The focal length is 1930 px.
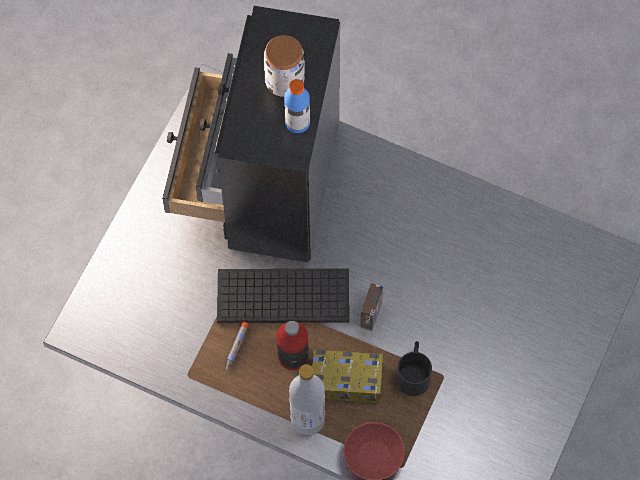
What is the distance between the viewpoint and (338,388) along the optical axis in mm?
4266

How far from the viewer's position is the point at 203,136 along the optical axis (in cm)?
447.6

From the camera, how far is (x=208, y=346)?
4.371 m

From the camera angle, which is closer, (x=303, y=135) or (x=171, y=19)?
(x=303, y=135)

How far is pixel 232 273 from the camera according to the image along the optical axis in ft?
14.526

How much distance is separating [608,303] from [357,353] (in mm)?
596

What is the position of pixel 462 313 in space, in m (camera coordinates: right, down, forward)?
(0.325, 0.167, 4.403)

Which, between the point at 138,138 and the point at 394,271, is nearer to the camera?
the point at 394,271

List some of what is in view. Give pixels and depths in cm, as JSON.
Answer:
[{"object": "keyboard", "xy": [283, 295], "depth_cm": 440.4}]

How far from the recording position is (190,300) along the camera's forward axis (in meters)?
4.419

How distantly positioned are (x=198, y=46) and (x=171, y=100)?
18.9 cm

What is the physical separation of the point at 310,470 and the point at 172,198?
996mm

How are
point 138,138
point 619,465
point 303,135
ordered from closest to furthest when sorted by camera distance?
point 303,135
point 619,465
point 138,138

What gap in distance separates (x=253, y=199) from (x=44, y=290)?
119.0 cm

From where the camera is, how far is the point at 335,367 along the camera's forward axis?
4286mm

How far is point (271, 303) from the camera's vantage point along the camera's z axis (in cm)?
439.6

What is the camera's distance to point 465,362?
4.353m

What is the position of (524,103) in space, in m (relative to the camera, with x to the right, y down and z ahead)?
(0.576, -0.384, 5.437)
